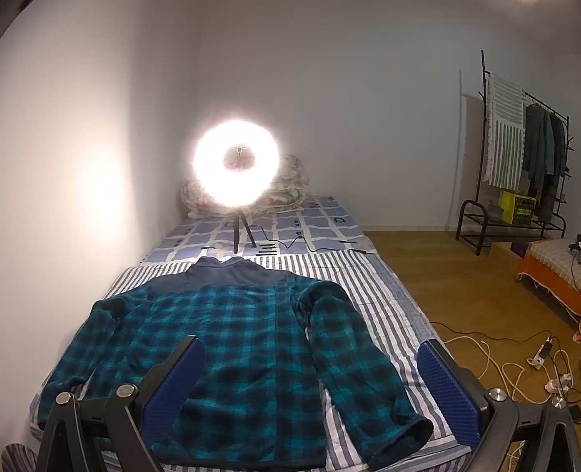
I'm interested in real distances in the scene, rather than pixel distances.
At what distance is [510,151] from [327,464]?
260.5 centimetres

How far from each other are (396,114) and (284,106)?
936mm

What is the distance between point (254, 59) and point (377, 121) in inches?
43.22

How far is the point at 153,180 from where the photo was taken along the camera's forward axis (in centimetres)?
111.0

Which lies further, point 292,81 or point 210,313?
point 292,81

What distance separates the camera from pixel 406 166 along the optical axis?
2.030 metres

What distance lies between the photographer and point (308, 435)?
11.35 inches

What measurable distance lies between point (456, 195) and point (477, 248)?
74.1 centimetres

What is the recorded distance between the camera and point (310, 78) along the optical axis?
1.689 m

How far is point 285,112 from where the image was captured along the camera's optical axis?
70.20 inches

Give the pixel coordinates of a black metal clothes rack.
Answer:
(484, 127)

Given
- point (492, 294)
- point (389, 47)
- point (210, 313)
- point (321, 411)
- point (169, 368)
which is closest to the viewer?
point (169, 368)

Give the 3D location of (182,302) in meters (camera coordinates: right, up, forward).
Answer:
(-0.284, -0.166, 0.604)

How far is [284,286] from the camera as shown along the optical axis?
680 mm

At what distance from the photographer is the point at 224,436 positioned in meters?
0.286

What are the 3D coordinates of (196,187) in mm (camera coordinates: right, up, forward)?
(-531, 282, 1361)

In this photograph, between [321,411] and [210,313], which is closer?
[321,411]

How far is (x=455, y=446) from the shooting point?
0.224 m
